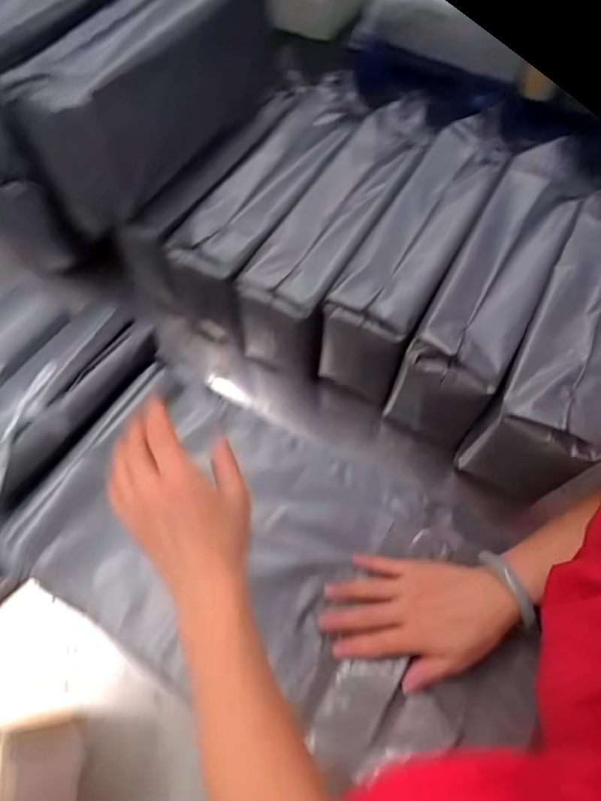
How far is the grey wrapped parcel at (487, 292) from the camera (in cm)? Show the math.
Edge pixels: (561, 140), (415, 433)
Actual size ≈ 35.3 cm
Apparent size = √((561 - 415)² + (433 - 140)²) = 327 px
Focal length ≈ 510 px
Depth = focal length × actual size / apparent size = 510 × 35.3 / 327 = 55.1 cm
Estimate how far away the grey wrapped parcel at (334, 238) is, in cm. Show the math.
Edge pixels: (402, 100), (266, 363)
Actual size ≈ 35.1 cm
Apparent size = √((402 - 266)² + (363 - 100)²) = 296 px
Depth = focal length × actual size / apparent size = 510 × 35.1 / 296 = 60.5 cm
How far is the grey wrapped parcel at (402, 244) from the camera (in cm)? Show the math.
Edge pixels: (479, 116), (340, 386)
Actual size ≈ 35.1 cm
Apparent size = √((479 - 340)² + (386 - 116)²) = 304 px
Depth = focal length × actual size / apparent size = 510 × 35.1 / 304 = 58.9 cm
